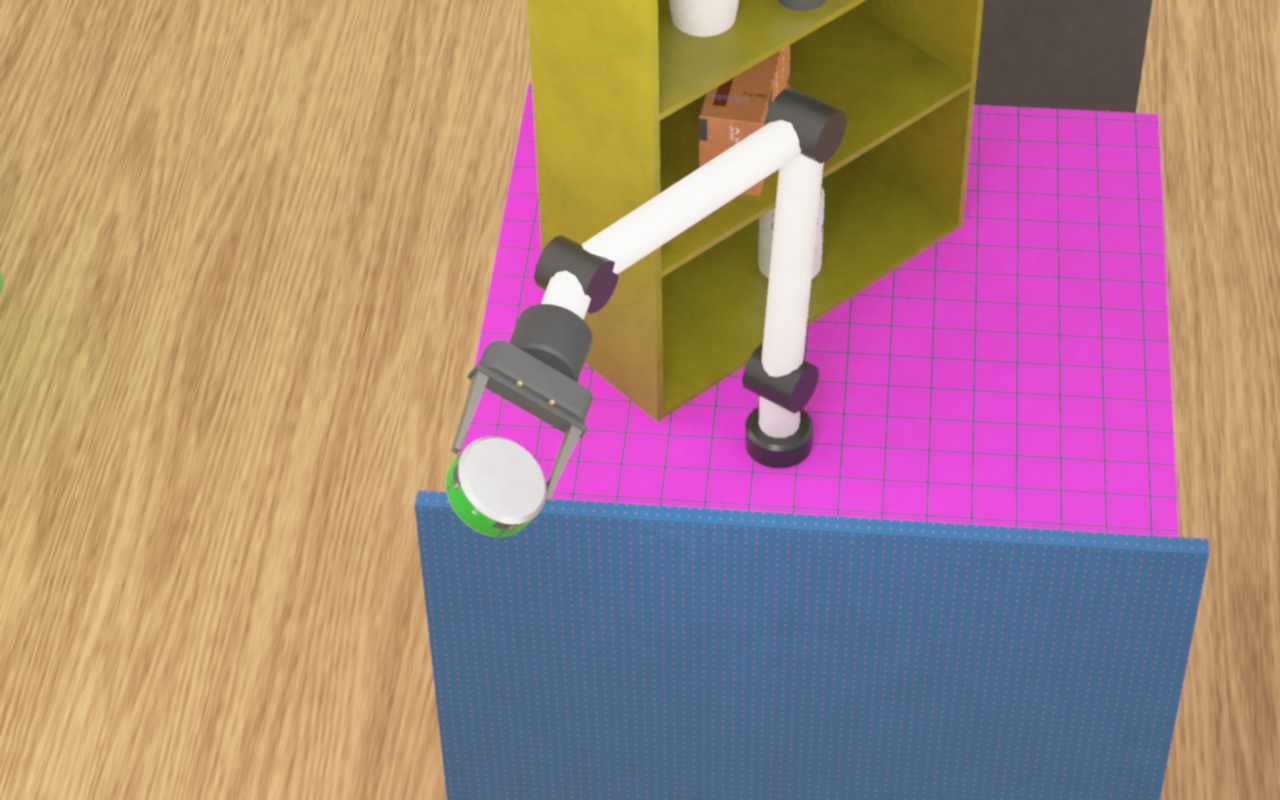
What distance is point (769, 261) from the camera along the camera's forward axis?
3088mm

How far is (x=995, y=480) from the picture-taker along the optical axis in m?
2.914

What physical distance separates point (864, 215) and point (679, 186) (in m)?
0.600

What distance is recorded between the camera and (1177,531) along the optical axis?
2863 millimetres

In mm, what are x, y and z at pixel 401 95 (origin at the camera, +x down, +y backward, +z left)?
(-509, -4701, 398)

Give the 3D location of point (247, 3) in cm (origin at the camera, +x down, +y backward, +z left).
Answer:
(-68.7, -487.9, 68.0)

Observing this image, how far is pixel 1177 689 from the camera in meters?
2.840

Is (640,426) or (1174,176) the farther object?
(1174,176)

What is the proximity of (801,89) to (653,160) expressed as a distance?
0.362 metres

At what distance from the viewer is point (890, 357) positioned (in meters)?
3.040

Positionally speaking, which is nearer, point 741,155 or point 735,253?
point 741,155

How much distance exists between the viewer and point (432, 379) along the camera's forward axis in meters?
4.241

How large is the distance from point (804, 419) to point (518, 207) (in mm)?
485

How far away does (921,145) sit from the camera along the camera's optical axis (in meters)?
3.153

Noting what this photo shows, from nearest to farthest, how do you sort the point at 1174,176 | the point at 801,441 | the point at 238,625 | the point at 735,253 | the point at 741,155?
the point at 741,155 < the point at 801,441 < the point at 735,253 < the point at 238,625 < the point at 1174,176

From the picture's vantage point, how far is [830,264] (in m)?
3.130

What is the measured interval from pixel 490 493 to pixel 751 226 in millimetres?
841

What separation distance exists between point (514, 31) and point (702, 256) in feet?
5.772

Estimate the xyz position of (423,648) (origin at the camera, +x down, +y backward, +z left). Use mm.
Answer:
(343, -3883, 299)

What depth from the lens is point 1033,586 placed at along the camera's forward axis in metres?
2.747

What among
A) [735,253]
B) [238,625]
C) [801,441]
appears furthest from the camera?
[238,625]

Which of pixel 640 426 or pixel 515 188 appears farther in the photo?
pixel 515 188

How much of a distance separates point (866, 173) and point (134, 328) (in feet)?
4.968
